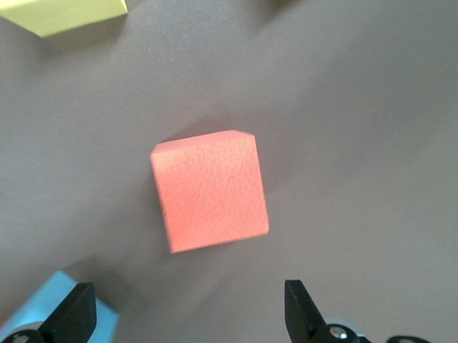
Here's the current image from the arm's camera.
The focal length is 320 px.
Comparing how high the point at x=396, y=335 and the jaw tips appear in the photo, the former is lower.
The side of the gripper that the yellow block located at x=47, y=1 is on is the left.
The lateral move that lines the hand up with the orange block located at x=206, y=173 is 0.8 cm right.
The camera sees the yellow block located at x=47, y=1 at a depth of 17.0 cm.
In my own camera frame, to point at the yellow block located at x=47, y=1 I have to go up.
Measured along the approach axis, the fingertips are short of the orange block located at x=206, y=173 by 3.0 cm.
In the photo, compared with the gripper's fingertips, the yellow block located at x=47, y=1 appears higher.
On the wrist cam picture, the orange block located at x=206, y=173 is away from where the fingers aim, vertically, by 5.4 cm up.
